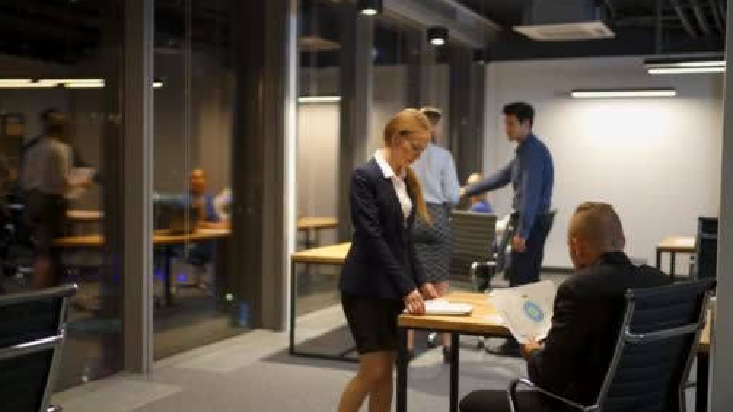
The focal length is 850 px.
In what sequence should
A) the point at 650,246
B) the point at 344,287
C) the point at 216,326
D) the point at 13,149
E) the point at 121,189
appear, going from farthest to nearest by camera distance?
the point at 650,246 > the point at 216,326 > the point at 121,189 > the point at 13,149 > the point at 344,287

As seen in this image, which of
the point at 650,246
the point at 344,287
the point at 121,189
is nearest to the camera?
the point at 344,287

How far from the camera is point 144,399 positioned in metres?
4.73

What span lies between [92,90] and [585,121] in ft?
25.8

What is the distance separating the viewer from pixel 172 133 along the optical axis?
5.72 m

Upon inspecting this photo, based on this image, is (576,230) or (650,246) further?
(650,246)

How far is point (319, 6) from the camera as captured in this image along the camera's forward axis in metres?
7.40

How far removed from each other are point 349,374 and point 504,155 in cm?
710

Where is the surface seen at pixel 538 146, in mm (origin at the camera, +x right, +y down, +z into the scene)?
(1158, -402, 5718)

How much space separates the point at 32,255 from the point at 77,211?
42 cm

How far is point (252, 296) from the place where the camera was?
674 cm

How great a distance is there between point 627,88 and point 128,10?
7635 mm

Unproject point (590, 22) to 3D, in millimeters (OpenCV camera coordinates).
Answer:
(2450, -2004, 9284)

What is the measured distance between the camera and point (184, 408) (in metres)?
4.56

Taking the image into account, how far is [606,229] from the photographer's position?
270 centimetres

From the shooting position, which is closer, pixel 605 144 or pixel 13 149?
pixel 13 149

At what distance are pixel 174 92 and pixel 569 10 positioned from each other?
5339mm

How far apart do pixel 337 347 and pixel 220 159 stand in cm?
165

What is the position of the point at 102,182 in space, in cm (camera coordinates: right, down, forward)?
(-158, -14, 514)

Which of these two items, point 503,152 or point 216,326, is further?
point 503,152

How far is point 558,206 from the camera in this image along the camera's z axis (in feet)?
38.0

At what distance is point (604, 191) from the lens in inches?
447

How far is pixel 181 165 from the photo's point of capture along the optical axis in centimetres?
586
